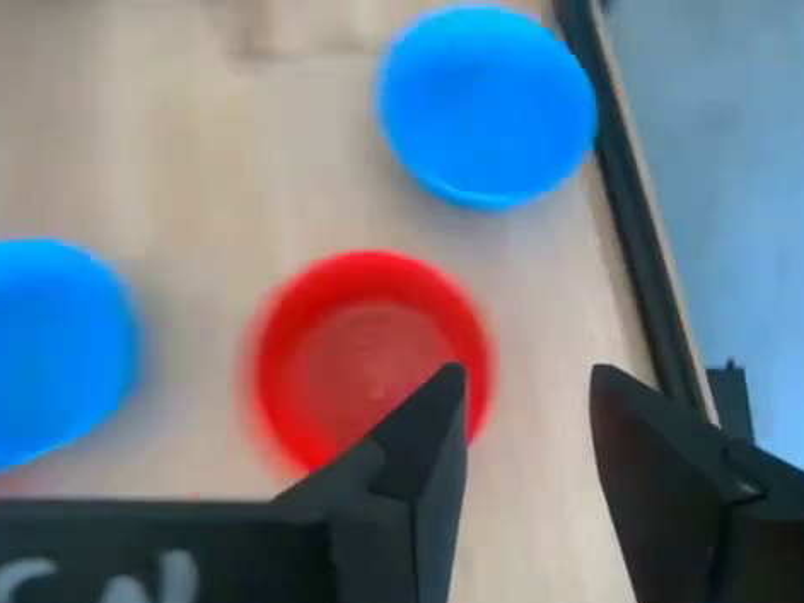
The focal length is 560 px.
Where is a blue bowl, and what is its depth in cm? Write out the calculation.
Position in the image: (31, 315)
Opposite edges: (33, 240), (33, 458)
Apparent size = 458 - 240 = 218 px
Actual size ≈ 13.4 cm
Depth = focal length · actual size / apparent size = 560 · 13.4 / 218 = 34.4 cm
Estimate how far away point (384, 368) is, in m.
0.35
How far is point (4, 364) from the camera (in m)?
0.33
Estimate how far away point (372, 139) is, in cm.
41.8
